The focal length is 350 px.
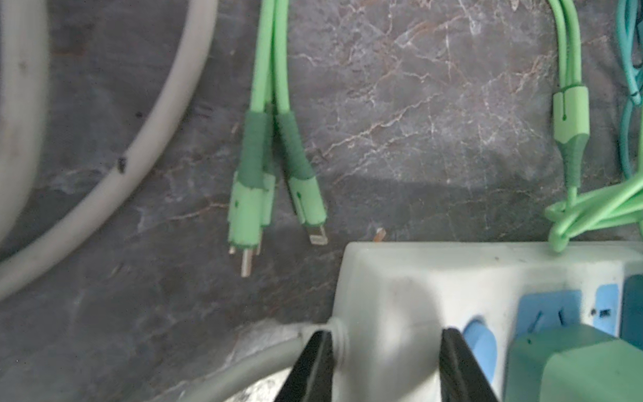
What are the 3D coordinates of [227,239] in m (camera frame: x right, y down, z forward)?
(-0.025, 0.009, 0.106)

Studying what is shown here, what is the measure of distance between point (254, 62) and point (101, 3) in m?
0.036

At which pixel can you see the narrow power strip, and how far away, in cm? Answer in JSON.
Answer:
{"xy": [395, 277], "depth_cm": 9.4}

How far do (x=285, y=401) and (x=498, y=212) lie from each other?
10.5cm

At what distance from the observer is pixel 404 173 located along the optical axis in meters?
0.121

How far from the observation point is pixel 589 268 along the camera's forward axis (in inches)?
4.57

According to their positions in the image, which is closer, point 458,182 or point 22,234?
point 22,234

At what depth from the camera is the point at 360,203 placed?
118 millimetres

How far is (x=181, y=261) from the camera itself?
0.341 ft

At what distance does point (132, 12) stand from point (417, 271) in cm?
9.5

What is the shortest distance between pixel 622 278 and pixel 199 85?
0.526 feet

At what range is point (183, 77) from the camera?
0.298ft

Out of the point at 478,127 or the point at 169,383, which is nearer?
the point at 169,383

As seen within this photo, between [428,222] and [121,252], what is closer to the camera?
[121,252]

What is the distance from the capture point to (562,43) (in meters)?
0.133

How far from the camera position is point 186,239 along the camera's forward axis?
10.3 centimetres

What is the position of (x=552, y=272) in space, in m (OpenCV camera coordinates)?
(0.077, 0.022, 0.110)

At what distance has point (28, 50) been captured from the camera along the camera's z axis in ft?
0.241
